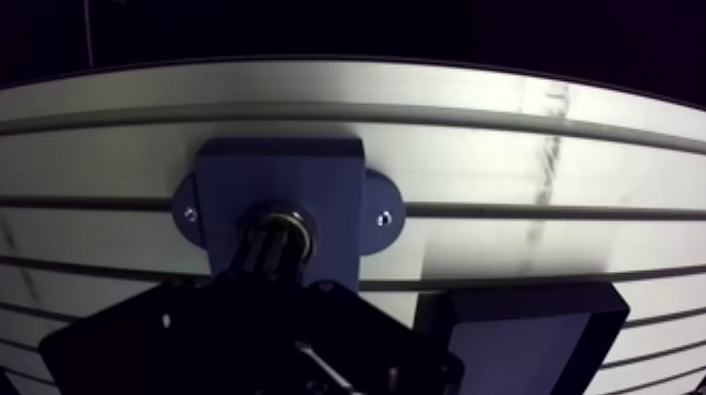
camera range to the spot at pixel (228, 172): 17.2 cm
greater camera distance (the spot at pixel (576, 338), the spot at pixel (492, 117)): the spot at pixel (576, 338)
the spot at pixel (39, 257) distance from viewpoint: 22.0 cm
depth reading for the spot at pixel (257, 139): 18.6 cm
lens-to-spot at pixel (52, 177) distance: 19.4 cm
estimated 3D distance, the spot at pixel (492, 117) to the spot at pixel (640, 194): 11.6 cm
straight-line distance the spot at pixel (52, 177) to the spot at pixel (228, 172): 12.5 cm
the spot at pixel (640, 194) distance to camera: 20.9 cm
